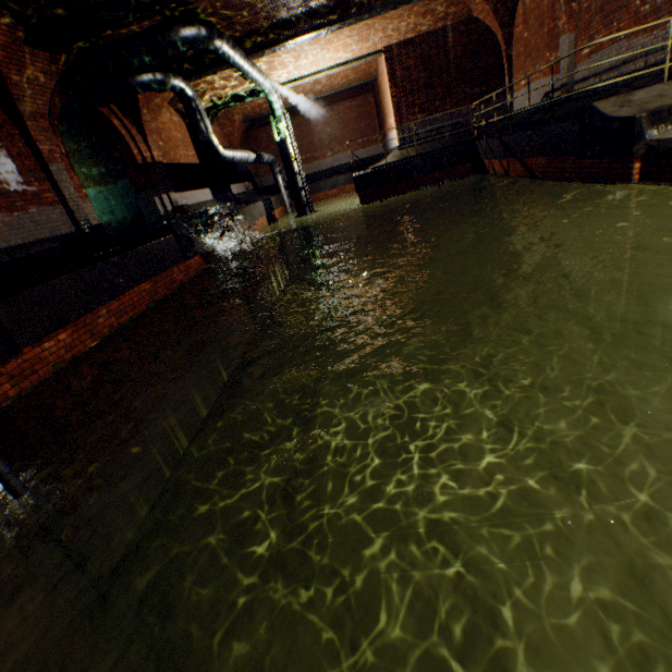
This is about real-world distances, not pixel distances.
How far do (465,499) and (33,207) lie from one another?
427 inches

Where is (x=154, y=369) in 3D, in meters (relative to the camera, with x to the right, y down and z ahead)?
(-3.83, 0.71, 7.28)

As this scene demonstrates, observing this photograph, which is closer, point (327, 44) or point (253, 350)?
point (253, 350)

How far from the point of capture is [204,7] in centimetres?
847

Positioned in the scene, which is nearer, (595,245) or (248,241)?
(595,245)

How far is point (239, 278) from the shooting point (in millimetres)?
12895

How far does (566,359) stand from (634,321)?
4.79ft

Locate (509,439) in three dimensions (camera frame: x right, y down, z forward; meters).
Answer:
(3.47, 2.08, 7.07)

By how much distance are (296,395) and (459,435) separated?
4545mm

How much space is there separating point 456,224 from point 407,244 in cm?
224

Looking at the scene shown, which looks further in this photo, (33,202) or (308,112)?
(308,112)

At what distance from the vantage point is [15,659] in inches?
95.8

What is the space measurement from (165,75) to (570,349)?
12.9 m

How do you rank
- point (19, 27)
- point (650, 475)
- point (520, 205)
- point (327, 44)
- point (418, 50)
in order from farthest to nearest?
point (418, 50) > point (327, 44) > point (520, 205) > point (19, 27) > point (650, 475)

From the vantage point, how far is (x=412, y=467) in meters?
7.19

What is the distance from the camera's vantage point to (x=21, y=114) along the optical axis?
752cm

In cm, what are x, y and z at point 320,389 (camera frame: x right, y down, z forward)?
(-46, 158, 1032)

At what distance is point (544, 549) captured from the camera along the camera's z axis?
5.13m

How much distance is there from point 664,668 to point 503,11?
18689 mm

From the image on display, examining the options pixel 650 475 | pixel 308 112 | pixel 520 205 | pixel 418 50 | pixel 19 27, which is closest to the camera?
pixel 650 475

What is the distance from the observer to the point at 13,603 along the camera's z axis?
2479mm

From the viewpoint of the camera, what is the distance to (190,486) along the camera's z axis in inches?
280

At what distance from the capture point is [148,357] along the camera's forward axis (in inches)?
283
